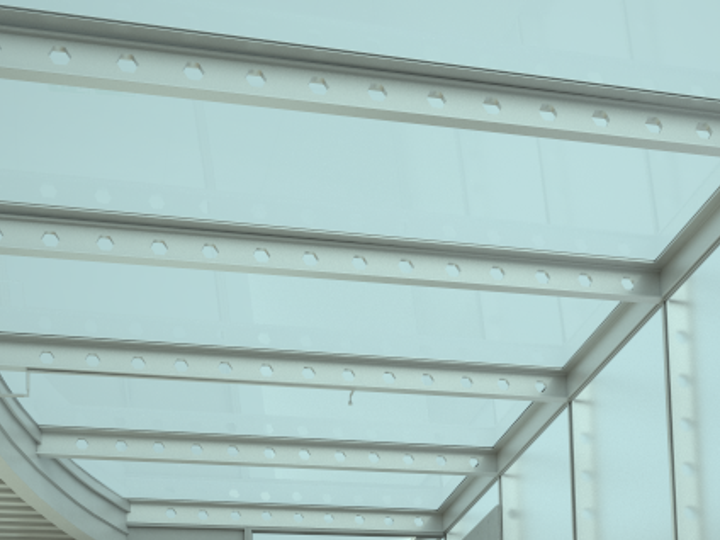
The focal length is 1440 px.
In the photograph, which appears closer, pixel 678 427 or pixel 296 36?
pixel 296 36

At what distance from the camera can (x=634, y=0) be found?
7.59 m

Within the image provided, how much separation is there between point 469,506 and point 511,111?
6193 millimetres

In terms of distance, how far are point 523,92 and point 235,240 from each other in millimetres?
2107

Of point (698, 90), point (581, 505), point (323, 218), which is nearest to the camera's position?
point (698, 90)

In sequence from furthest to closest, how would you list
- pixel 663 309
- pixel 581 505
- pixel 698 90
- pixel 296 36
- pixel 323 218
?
pixel 581 505 → pixel 663 309 → pixel 323 218 → pixel 698 90 → pixel 296 36

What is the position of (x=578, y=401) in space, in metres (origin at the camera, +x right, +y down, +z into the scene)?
(1.63, 0.92, 11.21)

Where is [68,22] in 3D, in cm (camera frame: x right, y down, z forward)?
(-131, -103, 759)

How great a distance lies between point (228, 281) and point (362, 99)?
7.76 feet

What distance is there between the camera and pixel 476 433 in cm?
1255

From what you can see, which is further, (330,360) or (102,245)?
(330,360)

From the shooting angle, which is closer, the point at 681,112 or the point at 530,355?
the point at 681,112

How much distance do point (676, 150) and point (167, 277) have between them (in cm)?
336

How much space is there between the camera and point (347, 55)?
7871 mm

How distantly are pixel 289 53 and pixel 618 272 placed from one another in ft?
10.0

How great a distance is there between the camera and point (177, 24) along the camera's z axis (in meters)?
7.63

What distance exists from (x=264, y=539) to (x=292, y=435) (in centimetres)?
188

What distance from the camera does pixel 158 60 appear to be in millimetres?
7701

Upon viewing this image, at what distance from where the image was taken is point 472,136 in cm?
856

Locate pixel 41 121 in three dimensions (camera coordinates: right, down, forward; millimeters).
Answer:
(-1602, -674, 8289)

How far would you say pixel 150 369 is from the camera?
10675 millimetres

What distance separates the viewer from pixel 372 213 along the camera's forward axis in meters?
9.24

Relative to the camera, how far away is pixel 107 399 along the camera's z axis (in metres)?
11.6
